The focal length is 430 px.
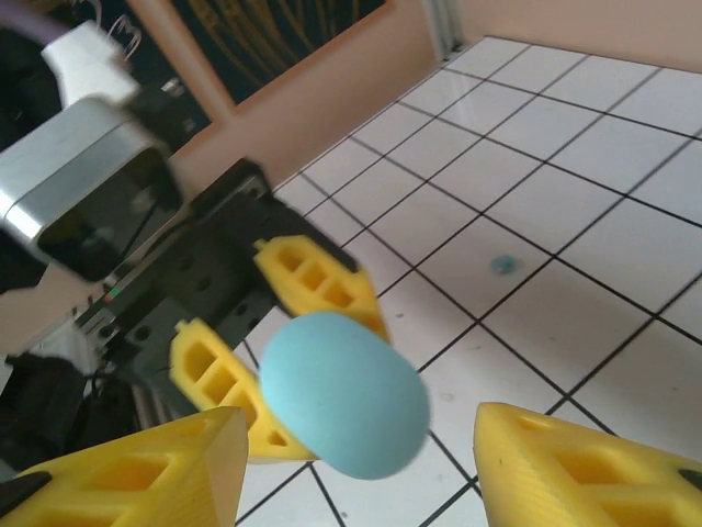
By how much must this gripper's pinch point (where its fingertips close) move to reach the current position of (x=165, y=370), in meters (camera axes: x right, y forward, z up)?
(-0.065, 0.053, 0.000)

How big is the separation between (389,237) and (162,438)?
0.46 m

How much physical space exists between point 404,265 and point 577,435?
16.31 inches

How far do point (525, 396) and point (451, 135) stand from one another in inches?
15.04

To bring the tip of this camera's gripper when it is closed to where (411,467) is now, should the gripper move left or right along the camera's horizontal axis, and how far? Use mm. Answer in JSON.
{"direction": "right", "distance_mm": 47}

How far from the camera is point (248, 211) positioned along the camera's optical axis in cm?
17.0

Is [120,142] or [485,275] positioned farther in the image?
[485,275]

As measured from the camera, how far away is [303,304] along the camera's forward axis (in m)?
0.16

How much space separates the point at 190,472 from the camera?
6.5 cm

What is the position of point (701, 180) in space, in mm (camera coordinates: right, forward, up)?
(334, 408, 83)

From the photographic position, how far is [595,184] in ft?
1.49

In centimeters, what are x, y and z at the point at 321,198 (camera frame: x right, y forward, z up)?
(-4.1, 62.5, 10.1)

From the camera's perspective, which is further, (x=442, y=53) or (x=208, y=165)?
(x=442, y=53)

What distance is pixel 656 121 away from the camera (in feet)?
1.56

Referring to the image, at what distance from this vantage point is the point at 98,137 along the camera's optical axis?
0.357 feet

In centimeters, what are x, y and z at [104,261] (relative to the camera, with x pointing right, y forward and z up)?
(-7.1, 12.4, 0.2)

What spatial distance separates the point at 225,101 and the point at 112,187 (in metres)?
0.61

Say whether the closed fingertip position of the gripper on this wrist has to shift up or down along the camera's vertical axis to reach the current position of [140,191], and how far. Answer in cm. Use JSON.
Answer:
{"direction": "up", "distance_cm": 5.5}

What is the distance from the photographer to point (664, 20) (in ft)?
1.64

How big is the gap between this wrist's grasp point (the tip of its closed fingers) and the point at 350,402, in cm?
3.6

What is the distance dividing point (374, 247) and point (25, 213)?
1.422 feet

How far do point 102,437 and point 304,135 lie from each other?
0.54m

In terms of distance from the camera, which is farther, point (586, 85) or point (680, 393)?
point (586, 85)

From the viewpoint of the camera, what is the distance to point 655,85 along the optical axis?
509 millimetres

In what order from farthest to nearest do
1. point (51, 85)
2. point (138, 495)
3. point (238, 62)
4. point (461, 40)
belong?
point (461, 40), point (238, 62), point (51, 85), point (138, 495)

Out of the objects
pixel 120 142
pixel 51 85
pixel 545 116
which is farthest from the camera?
pixel 545 116

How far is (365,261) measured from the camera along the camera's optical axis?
510 mm
